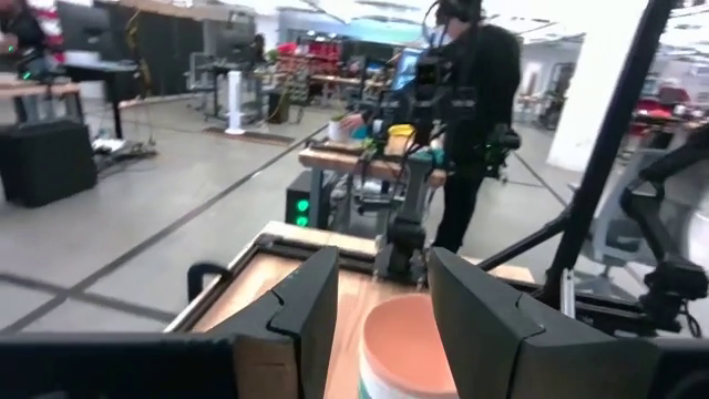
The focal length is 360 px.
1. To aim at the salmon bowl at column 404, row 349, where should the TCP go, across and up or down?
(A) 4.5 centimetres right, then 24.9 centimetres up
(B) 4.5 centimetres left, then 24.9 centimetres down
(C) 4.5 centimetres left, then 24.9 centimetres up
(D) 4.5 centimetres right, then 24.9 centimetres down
(D)
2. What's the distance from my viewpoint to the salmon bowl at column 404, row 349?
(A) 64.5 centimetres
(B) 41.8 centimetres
(B)
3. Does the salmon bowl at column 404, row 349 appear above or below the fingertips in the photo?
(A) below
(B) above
(A)
